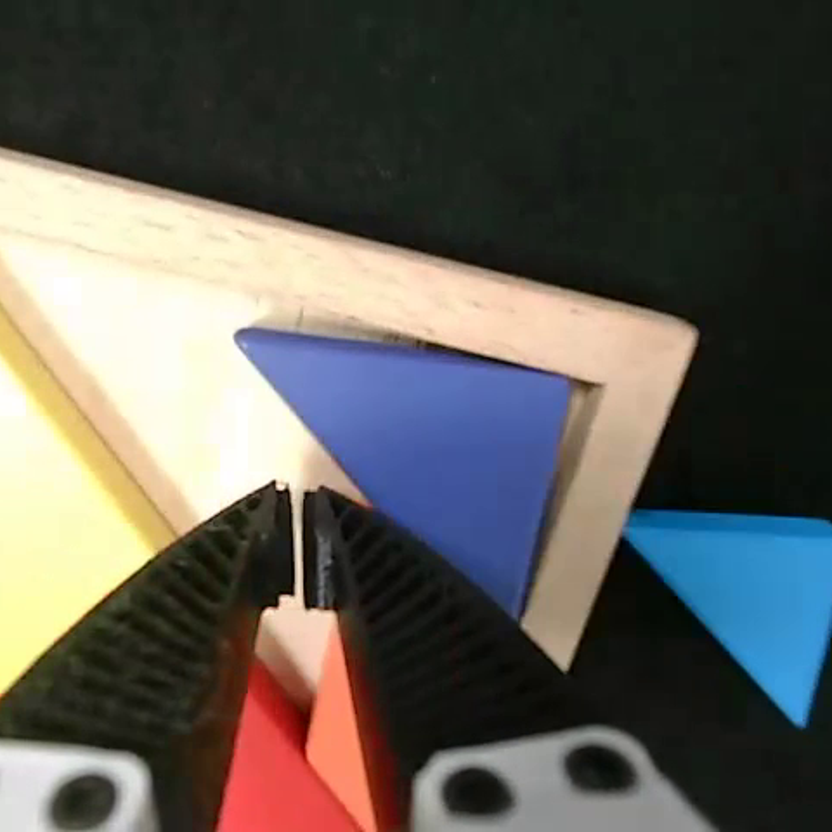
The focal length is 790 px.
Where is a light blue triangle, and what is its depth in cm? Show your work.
Position in the image: (749, 581)
Edges: (709, 629), (827, 522)
Size in the image = √((827 - 709)² + (629 - 522)²) = 159 px
True size ≈ 2.4 cm
Depth = focal length × true size / size in the image = 790 × 2.4 / 159 = 11.9 cm
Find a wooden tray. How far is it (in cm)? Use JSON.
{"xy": [326, 260], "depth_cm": 10.8}
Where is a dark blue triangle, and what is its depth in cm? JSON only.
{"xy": [446, 449], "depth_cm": 11.5}
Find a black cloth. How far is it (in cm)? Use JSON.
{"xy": [326, 87], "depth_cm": 10.7}
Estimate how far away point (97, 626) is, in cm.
9.7
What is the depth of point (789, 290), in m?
0.11
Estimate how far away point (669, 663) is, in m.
0.13
